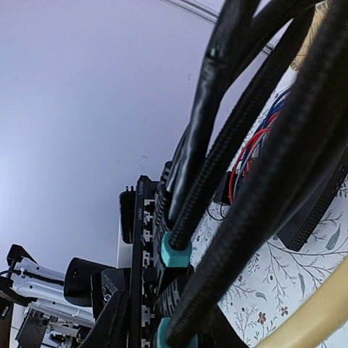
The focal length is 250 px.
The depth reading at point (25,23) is 50.5 centimeters.
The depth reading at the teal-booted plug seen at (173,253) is 7.5 centimeters.
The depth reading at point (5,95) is 53.6 centimeters.
